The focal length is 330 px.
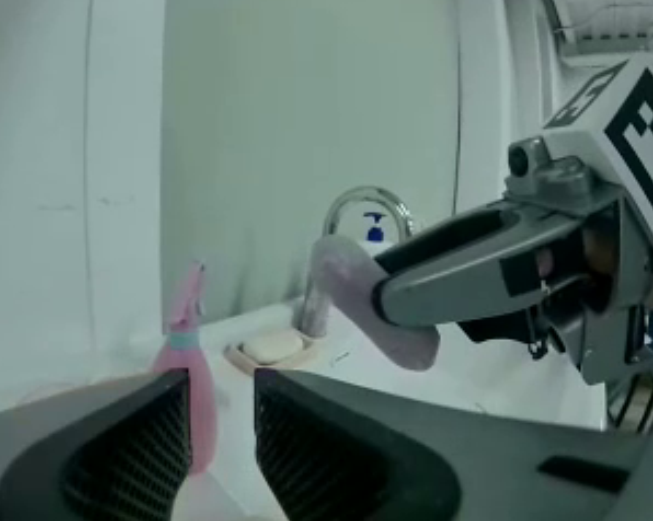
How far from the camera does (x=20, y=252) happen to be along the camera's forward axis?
26.0 cm

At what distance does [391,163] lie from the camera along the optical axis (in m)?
1.103

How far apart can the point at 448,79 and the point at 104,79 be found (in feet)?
5.050

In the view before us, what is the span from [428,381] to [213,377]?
14.22 inches

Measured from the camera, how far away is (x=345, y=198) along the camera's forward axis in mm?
530

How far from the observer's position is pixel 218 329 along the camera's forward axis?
50.8 centimetres

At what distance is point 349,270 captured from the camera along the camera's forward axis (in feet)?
0.563

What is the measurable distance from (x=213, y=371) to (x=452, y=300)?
37.6 cm

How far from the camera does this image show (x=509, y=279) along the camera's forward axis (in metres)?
0.153

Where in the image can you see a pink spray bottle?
(187, 346)

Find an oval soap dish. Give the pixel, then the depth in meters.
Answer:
(277,346), 0.495 meters

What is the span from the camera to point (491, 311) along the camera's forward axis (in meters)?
0.160

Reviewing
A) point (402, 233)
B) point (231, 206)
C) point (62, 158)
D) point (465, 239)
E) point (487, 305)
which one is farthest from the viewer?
point (231, 206)

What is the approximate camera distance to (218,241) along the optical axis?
63.1 cm

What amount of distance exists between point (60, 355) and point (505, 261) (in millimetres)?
447

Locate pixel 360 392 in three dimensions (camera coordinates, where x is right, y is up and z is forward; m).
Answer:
(0.010, -0.035, 0.089)

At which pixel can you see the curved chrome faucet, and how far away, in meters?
[342,202], 0.533 meters

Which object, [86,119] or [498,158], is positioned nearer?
[86,119]

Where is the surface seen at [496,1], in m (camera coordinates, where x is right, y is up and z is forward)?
(0.943, 1.227, 1.377)

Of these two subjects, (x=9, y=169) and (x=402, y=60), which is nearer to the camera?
(x=9, y=169)
